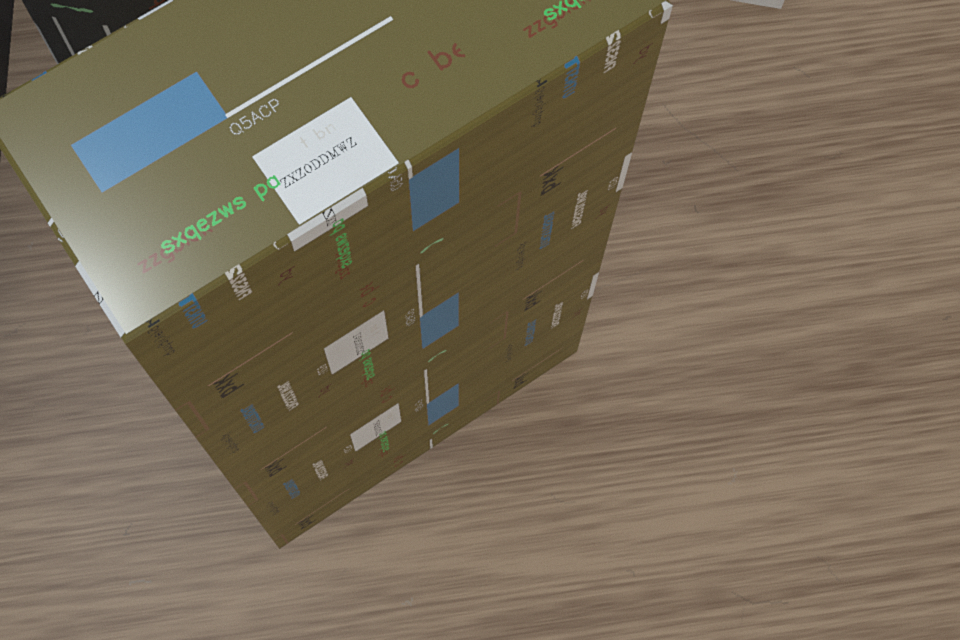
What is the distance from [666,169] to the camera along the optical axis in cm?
37.4

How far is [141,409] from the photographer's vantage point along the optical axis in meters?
0.352

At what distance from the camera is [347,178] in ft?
0.621

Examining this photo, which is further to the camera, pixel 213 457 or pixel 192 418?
pixel 213 457

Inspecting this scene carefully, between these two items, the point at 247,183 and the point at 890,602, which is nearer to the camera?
the point at 247,183

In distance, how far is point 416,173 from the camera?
194mm

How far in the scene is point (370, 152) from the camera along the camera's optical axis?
0.191 meters

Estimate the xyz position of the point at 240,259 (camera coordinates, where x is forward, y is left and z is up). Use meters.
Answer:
(0.186, 0.031, 0.008)

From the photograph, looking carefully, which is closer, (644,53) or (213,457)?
(644,53)

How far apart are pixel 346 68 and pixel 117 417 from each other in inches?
7.15

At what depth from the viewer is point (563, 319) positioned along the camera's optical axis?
319 millimetres

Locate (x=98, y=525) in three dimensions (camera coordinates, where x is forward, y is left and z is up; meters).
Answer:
(0.344, 0.090, -0.049)

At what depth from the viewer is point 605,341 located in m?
0.359

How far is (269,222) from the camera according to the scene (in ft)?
0.615

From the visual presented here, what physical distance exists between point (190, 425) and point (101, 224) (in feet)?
0.158

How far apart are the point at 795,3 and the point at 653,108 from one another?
1.98 inches

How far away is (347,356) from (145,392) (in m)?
0.124
